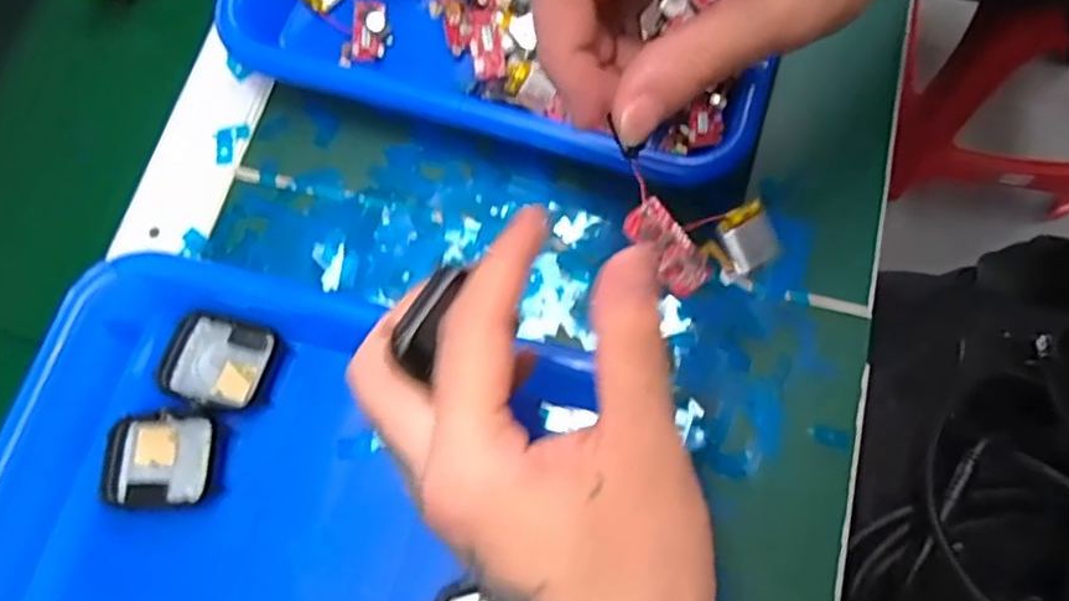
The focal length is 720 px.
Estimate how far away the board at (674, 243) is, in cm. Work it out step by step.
Edge pixels: (623, 230), (774, 230)
Actual size ≈ 4.8 cm
Size in the image = 774 - 623 = 151 px
Distance = focal length × actual size / size in the image = 720 × 4.8 / 151 = 22.9 cm
